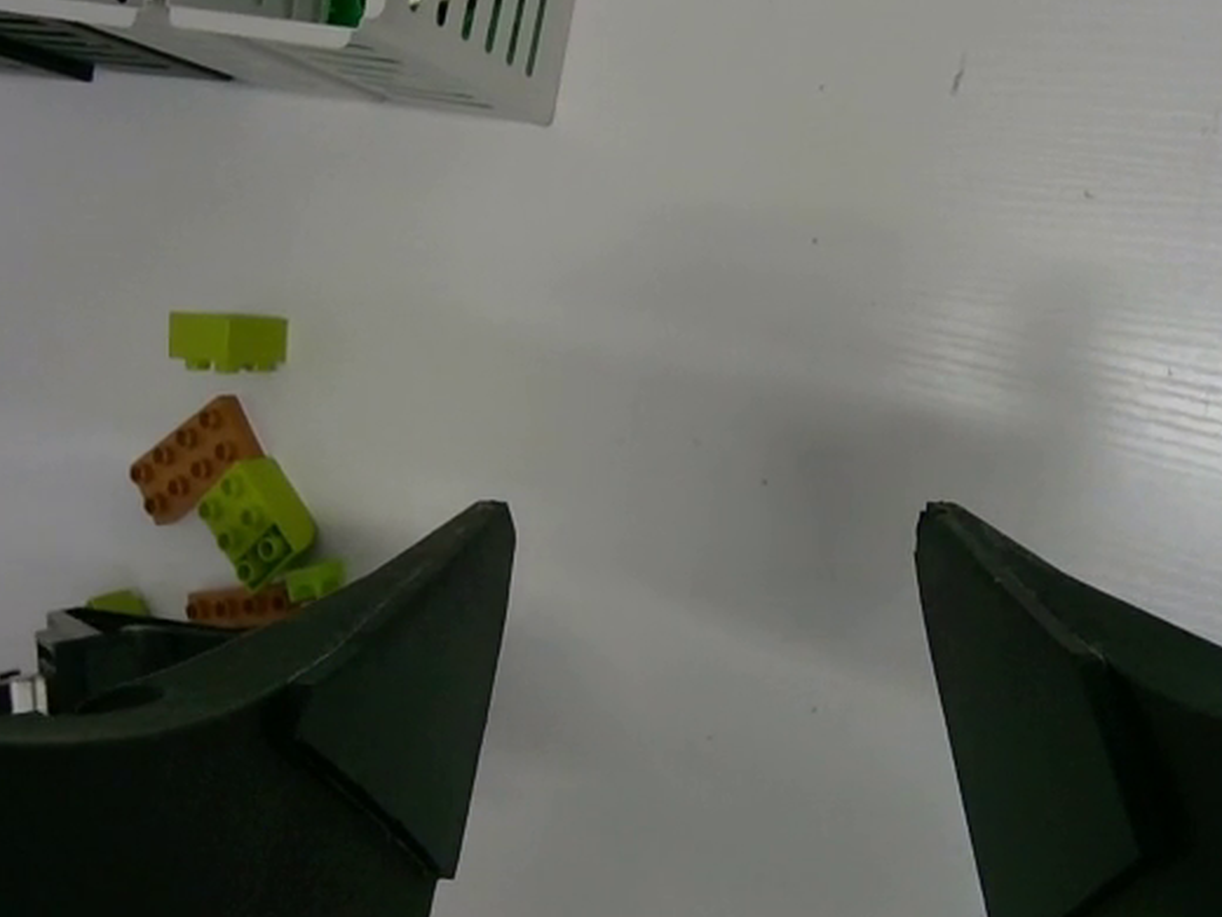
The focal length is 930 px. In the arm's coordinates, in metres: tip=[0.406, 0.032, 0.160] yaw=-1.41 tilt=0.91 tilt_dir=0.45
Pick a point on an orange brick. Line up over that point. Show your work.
Orange brick: pixel (184, 467)
Spot straight below the gripper: (893, 451)
Offset right in the picture ≈ -0.308 m
Offset up in the picture ≈ -0.013 m
Picture right, in the arm's axes = (cos(yaw), sin(yaw)) = (cos(-1.41), sin(-1.41)) = (0.160, -0.987)
Picture up, in the arm's axes = (-sin(yaw), cos(yaw)) = (0.987, 0.160)
Move = offset right × picture right + offset up × picture up = -0.308 × (0.160, -0.987) + (-0.013) × (0.987, 0.160) = (-0.062, 0.302) m
New position = tip + move = (0.406, 0.032) + (-0.062, 0.302) = (0.344, 0.334) m
Distance to move = √((-0.062)² + 0.302²) = 0.308 m
Lined up before moving (within 0.02 m)? 0.308 ≥ 0.02, so no
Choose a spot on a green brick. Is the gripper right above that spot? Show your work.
Green brick: pixel (226, 341)
Spot straight below the gripper: (893, 451)
Offset right in the picture ≈ -0.259 m
Offset up in the picture ≈ 0.041 m
Picture right, in the arm's axes = (cos(yaw), sin(yaw)) = (cos(-1.41), sin(-1.41)) = (0.160, -0.987)
Picture up, in the arm's axes = (-sin(yaw), cos(yaw)) = (0.987, 0.160)
Move = offset right × picture right + offset up × picture up = -0.259 × (0.160, -0.987) + 0.041 × (0.987, 0.160) = (-0.001, 0.262) m
New position = tip + move = (0.406, 0.032) + (-0.001, 0.262) = (0.405, 0.294) m
Distance to move = √((-0.001)² + 0.262²) = 0.262 m
Lined up (within 0.02 m)? 0.262 ≥ 0.02, so no
